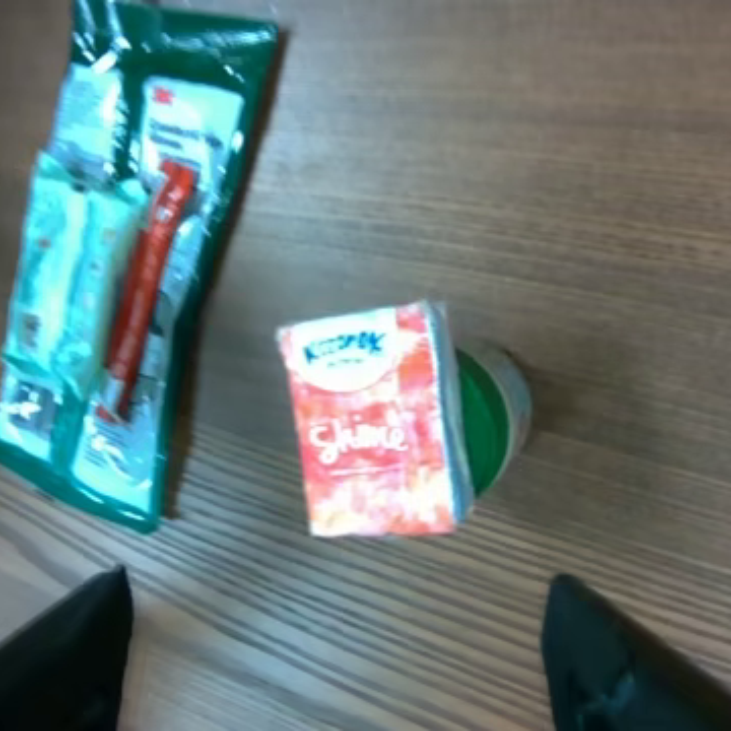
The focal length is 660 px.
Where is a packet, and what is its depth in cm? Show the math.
Pixel: (368, 358)
Edge pixels: (360, 314), (399, 534)
Span in the image = √((399 - 360)² + (534 - 314)²) = 223 px
Physical span ≈ 7.2 cm
Depth = focal length · physical span / span in the image = 660 · 7.2 / 223 = 21.3 cm
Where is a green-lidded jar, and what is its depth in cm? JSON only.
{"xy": [494, 396], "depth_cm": 23.5}
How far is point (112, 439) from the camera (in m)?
0.393
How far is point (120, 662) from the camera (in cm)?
9.1
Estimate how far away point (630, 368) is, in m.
0.279
